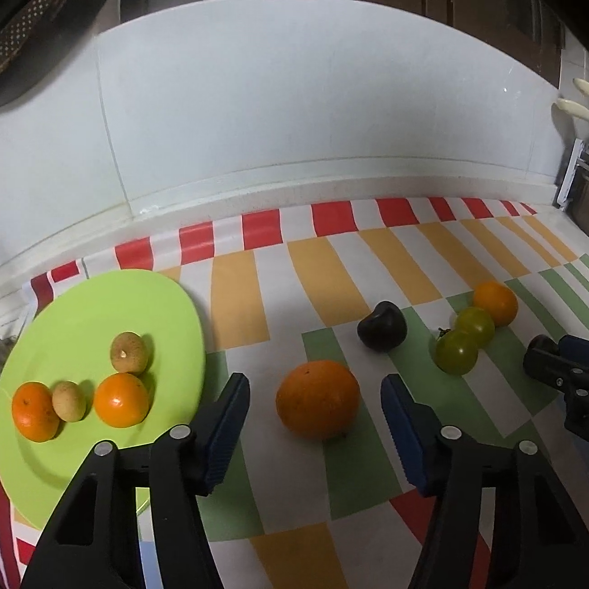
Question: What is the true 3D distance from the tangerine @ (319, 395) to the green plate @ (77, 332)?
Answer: Roughly 8.3 in.

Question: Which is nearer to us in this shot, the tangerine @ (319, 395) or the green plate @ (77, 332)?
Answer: The tangerine.

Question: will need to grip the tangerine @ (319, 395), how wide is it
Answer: Roughly 1.5 in.

